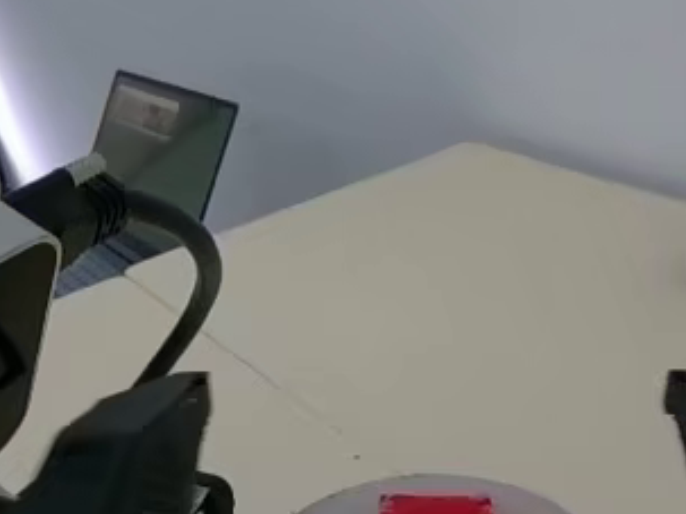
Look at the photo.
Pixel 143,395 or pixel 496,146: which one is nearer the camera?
Pixel 143,395.

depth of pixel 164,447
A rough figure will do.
About 84 millimeters.

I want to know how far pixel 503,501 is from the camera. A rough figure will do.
About 95 millimeters.

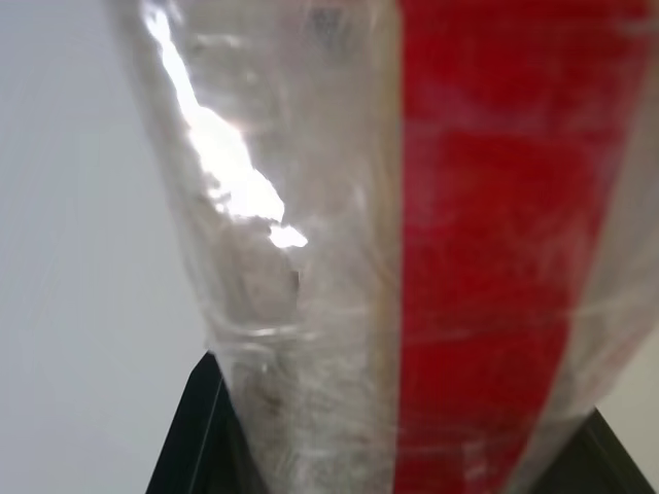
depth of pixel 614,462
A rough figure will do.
About 67 millimeters.

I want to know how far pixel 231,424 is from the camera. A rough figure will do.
About 69 millimeters.

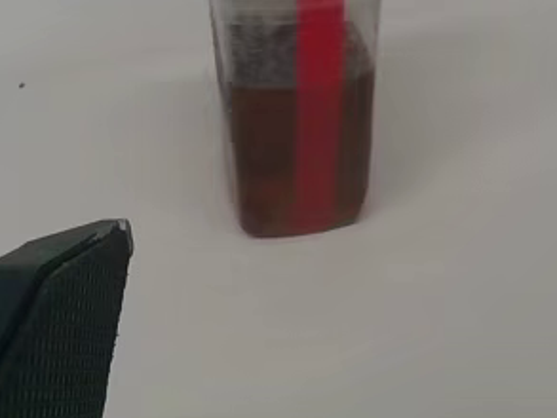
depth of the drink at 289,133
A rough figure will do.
About 214 millimeters.

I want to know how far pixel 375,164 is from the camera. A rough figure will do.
About 268 millimeters.

